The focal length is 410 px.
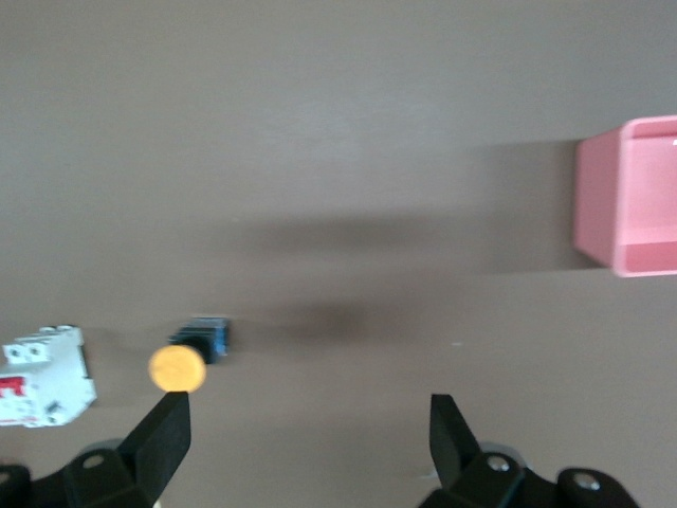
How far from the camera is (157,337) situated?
38.2cm

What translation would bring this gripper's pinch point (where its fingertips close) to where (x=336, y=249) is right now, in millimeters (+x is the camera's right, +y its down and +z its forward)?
(7, -65, 199)

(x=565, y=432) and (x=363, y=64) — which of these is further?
(x=565, y=432)

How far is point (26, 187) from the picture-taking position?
1.175 ft

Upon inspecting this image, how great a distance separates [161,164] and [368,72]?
0.633ft

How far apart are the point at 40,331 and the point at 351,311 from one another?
29.4cm

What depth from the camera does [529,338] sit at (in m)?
0.376

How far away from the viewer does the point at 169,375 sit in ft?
0.996

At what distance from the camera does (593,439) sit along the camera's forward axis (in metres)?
0.394

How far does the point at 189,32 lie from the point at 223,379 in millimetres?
306

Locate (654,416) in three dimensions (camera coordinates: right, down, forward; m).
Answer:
(0.300, 0.154, 0.388)

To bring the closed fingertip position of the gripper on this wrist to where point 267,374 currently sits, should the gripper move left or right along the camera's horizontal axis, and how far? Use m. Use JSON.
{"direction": "left", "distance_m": 0.059}

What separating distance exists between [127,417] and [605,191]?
46.6 cm

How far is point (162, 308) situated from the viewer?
376mm

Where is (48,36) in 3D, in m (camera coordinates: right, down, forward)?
(-0.242, -0.181, 0.335)

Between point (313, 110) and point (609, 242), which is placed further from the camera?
point (313, 110)

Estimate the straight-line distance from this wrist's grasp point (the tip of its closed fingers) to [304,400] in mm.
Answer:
242

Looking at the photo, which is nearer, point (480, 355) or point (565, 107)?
point (565, 107)

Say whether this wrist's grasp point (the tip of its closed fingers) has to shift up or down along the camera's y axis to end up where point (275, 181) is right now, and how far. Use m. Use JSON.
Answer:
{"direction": "up", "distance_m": 0.124}

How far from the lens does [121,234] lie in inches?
14.34

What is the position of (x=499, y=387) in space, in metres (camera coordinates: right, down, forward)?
(0.150, 0.125, 0.386)

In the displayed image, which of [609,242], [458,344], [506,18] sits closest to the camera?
[609,242]

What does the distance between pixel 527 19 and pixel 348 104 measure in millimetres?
158

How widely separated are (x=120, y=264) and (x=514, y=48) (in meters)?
0.386

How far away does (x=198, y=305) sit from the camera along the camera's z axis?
37.5 centimetres

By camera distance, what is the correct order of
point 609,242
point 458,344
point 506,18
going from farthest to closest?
1. point 458,344
2. point 506,18
3. point 609,242

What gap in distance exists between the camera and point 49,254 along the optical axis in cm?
36.9
